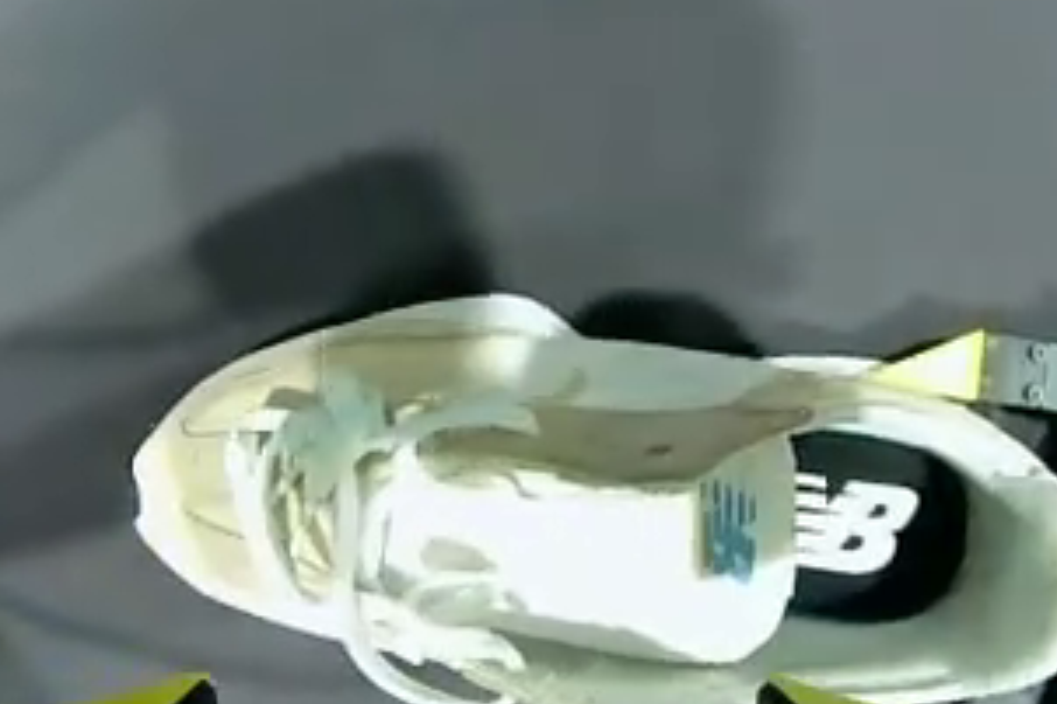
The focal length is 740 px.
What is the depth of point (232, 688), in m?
0.292
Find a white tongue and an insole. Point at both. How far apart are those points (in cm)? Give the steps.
White tongue: at (628, 569), depth ≈ 17.0 cm
Insole: at (876, 499), depth ≈ 20.4 cm
Gap in the image plane ≈ 8.3 cm
Depth gap = 20.4 - 17.0 = 3.4 cm
Total distance = √(gap in the image plane² + depth gap²) = √(8.3² + 3.4²) = 9.0 cm
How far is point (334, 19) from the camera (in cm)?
24.5
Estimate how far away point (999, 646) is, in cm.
15.3
